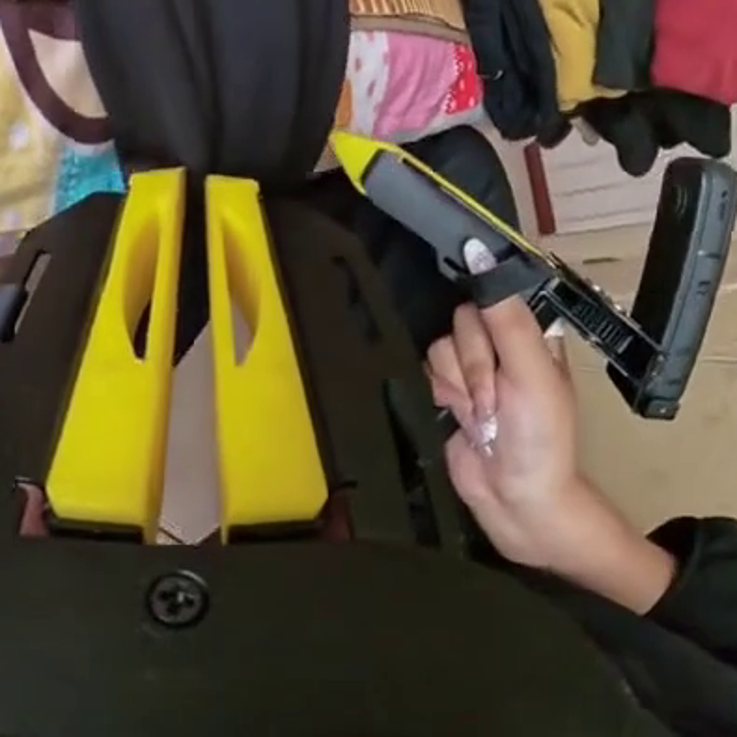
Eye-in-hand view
The picture puts pixel (342, 558) at a depth of 6.2 cm.
A straight line from pixel (461, 573) to pixel (659, 68) would be 53.3 cm long.
A straight line from pixel (88, 183) to pixel (342, 558) would be 18.4 cm long.
The estimated depth of pixel (659, 66) from the camera is 42.3 cm.
